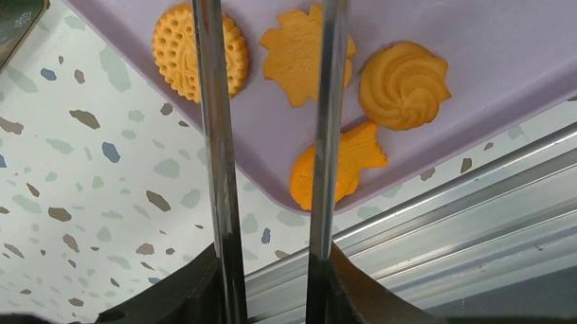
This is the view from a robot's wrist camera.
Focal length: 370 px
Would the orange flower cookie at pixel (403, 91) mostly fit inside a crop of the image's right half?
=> yes
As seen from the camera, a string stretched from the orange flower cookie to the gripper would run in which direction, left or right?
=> left
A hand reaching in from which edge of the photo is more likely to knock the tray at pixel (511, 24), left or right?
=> right
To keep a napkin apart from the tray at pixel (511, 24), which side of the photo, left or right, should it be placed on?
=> left
